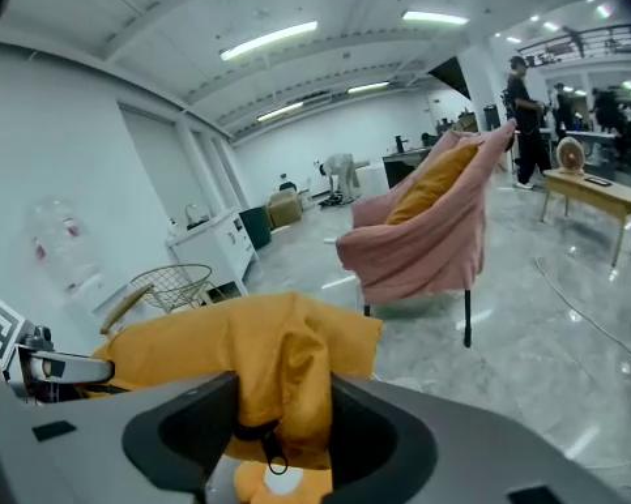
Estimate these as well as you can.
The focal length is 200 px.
What is the depth value of the pink armchair at pixel (426,230)? In metres, please. Number only. 0.60
Taking the spot at pixel (393,159) as the closer one, how much farther is the spot at pixel (359,131)? In metres, please. Number only. 2.83
The spot at pixel (328,226) or the spot at pixel (120,137): which one is farther away from the camera? spot at pixel (328,226)
Say the depth of the spot at pixel (418,362). In metres, please. Number only. 0.75
which one closer to camera, the spot at pixel (355,114) or the spot at pixel (205,158)? spot at pixel (205,158)
Calculate the distance from the spot at pixel (418,362) to the pink armchair at pixel (426,230). In metres, please. Number only. 0.57
How far is the spot at pixel (328,226) to the spot at pixel (355,114)? In metres, please. Number only. 3.82
